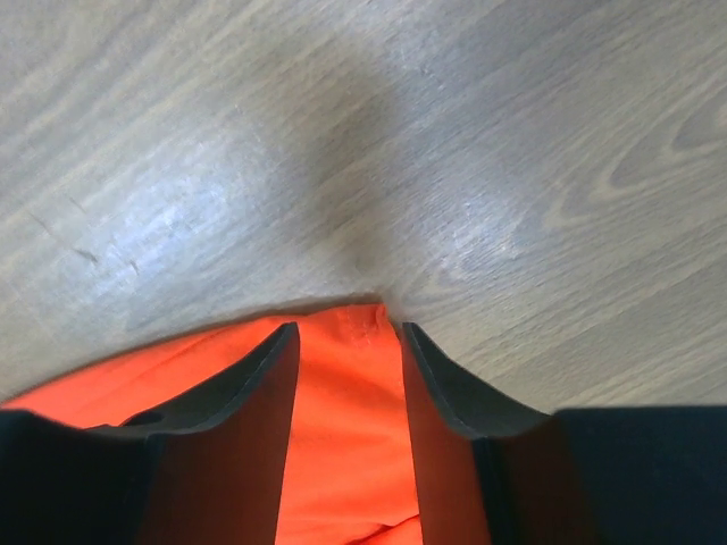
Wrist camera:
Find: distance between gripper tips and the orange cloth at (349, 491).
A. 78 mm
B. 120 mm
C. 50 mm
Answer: B.
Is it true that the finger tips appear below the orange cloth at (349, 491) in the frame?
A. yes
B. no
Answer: B.
